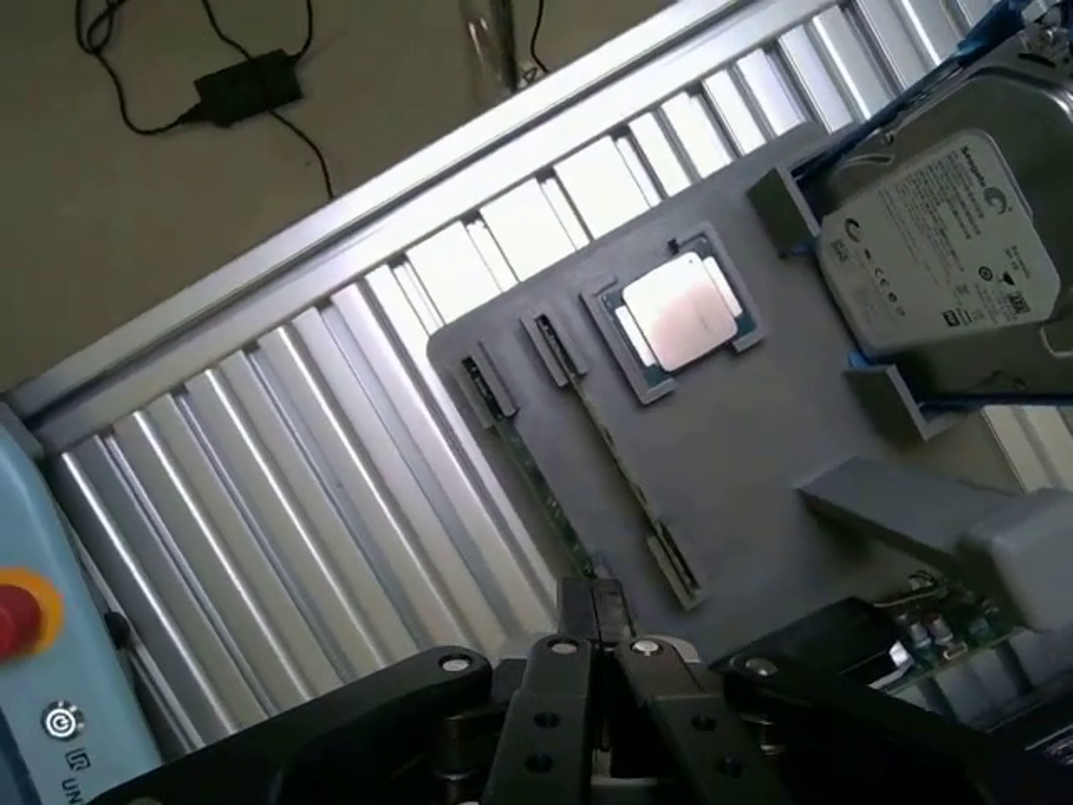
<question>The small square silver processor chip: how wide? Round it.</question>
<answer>Best guess: 0.04 metres.</answer>
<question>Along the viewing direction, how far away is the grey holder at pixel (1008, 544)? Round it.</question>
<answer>I'd say 0.16 metres.</answer>
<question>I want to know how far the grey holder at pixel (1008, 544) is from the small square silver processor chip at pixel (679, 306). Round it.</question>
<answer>I get 0.16 metres.</answer>
